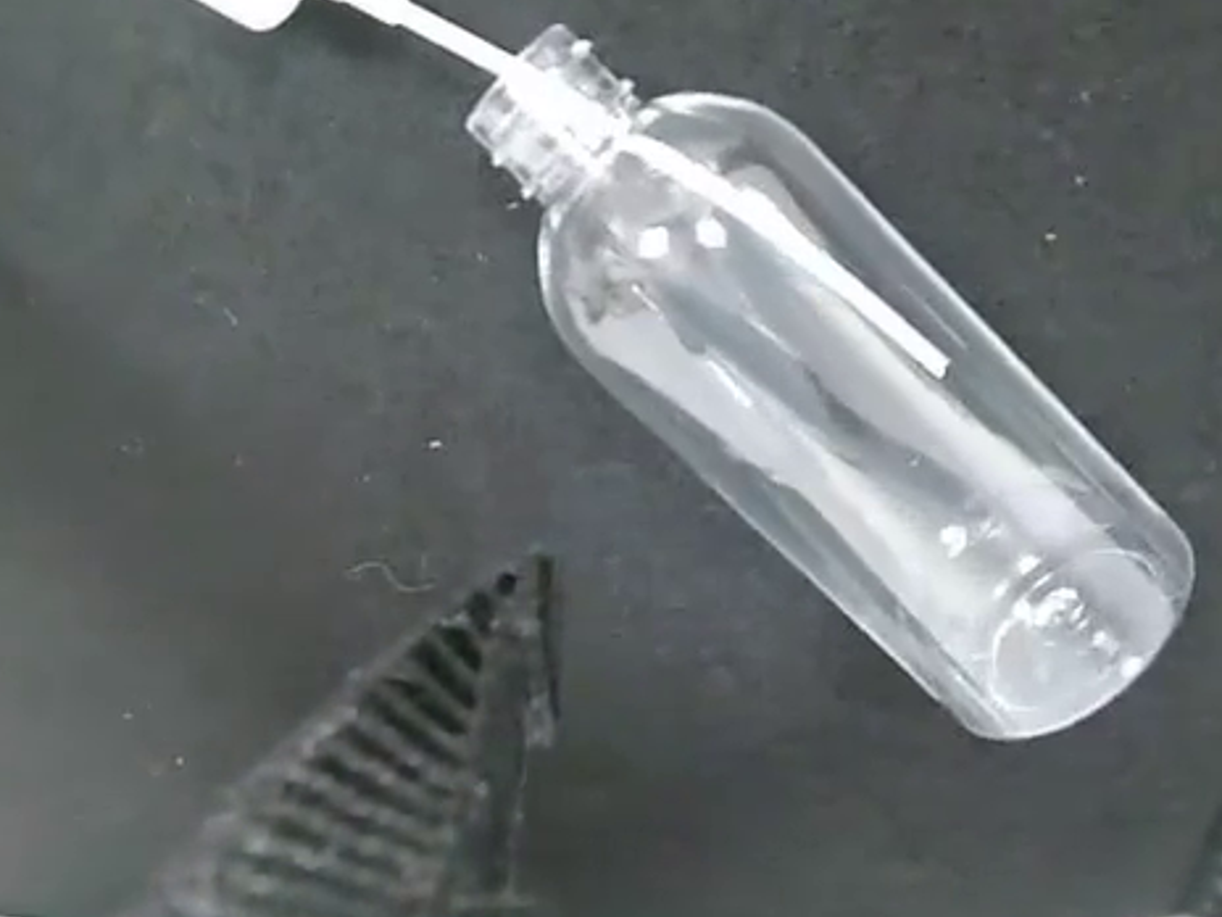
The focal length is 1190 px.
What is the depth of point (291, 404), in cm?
19.7
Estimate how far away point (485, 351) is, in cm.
18.9
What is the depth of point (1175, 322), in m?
0.175
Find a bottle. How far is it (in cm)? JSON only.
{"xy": [728, 285], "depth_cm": 17.5}
